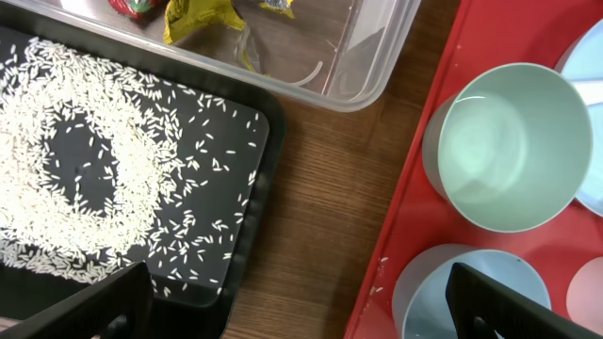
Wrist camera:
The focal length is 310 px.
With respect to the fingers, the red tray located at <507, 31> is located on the right.
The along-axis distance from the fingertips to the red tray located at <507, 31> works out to 20.6 cm.
